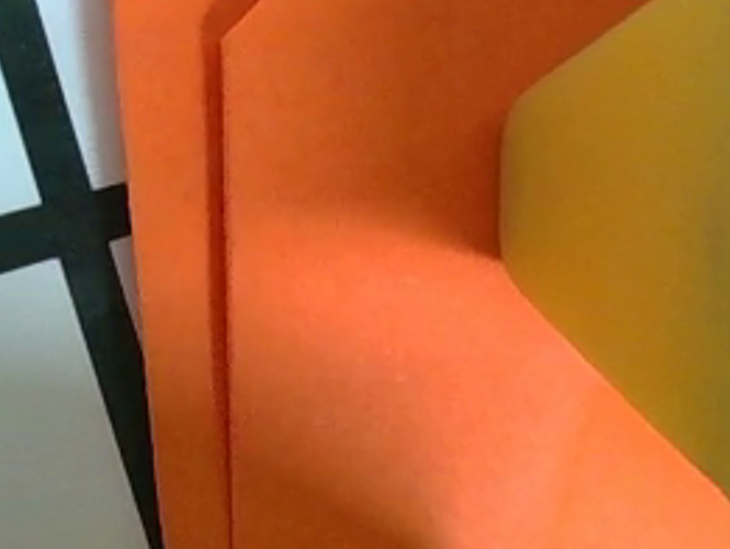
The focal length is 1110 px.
> Is the spot at (728, 278) or is the spot at (278, 270) the farther one from the camera?
The spot at (278, 270).
> Estimate the distance from the camera to the spot at (191, 4).
~0.087 metres.
> From where this photo was taken, how far away is the spot at (476, 488)?
~0.095 metres.
> Please determine how far apart the spot at (476, 488) and the spot at (191, 4) are.
~0.046 metres.
> Please estimate how far the spot at (76, 326) lies from the spot at (406, 513).
~0.031 metres.
